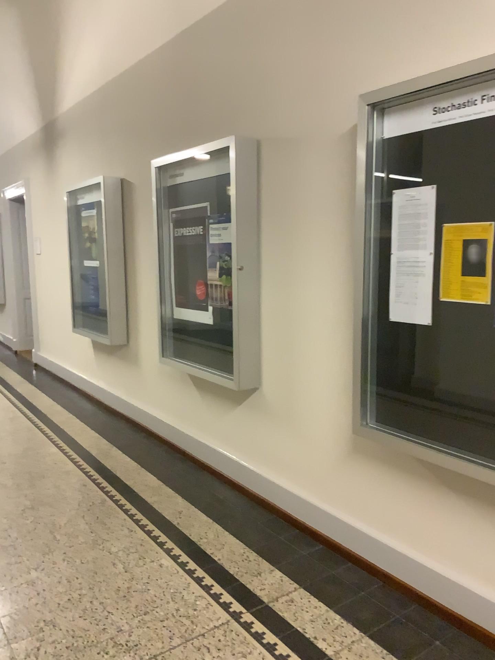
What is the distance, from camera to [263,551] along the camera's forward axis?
2.83 metres

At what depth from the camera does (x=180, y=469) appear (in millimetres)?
3949

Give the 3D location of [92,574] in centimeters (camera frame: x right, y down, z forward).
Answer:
(-74, 122, 266)

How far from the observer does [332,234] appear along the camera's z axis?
2746 mm

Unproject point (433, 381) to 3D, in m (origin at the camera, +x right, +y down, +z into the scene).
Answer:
(0.76, 0.24, 2.24)

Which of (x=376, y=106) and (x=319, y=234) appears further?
(x=319, y=234)

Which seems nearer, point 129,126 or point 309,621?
point 309,621

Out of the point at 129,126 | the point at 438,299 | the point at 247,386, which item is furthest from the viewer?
the point at 129,126

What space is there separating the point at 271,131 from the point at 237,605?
2418mm

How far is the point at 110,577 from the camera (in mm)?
2637

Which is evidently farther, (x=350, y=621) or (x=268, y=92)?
(x=268, y=92)

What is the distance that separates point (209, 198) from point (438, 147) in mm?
1733

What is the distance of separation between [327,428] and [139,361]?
2.32 metres

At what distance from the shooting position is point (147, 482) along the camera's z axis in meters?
3.71

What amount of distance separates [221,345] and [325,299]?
1029 mm

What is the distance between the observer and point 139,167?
14.6 ft

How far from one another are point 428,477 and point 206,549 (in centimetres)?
122

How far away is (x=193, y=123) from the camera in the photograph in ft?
12.4

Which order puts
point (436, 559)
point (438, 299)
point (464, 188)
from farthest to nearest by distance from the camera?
point (436, 559), point (438, 299), point (464, 188)

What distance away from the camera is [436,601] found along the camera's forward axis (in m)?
2.37

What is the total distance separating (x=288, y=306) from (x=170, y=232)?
1.39 m

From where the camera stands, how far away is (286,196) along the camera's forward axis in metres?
3.03

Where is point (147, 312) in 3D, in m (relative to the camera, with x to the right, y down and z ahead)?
(-0.83, -0.09, 4.59)
